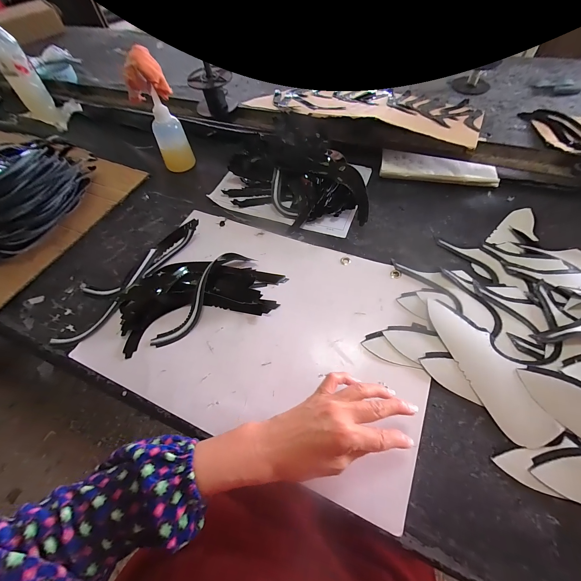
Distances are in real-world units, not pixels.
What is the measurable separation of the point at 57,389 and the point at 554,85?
2.002m

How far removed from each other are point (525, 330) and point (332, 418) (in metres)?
0.287

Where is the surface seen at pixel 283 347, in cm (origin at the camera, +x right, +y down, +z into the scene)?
(-1.0, 7.7, 36.7)

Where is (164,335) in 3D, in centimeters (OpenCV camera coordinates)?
(-18.2, 6.5, 39.0)

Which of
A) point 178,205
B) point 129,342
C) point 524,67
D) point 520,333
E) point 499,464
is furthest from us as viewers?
point 524,67

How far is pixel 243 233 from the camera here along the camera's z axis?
0.488 metres

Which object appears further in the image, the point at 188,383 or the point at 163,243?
the point at 163,243

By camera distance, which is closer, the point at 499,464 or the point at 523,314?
the point at 499,464

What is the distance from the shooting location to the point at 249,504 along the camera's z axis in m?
0.386

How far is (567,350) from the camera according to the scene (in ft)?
1.040

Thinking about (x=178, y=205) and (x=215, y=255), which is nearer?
(x=215, y=255)

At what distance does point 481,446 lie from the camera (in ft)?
0.962

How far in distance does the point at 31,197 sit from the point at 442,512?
721 mm

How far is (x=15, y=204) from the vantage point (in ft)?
1.441

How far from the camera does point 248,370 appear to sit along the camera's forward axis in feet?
1.178

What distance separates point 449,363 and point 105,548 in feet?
1.243

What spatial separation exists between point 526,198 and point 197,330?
62.9cm

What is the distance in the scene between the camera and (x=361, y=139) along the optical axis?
551 mm

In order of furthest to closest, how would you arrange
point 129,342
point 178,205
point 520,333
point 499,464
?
point 178,205 > point 129,342 > point 520,333 > point 499,464

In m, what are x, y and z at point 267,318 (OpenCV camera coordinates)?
(-0.033, 0.041, 0.392)

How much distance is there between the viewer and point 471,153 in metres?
0.503

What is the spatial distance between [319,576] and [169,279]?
43.8 cm

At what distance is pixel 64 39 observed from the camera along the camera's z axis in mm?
1153
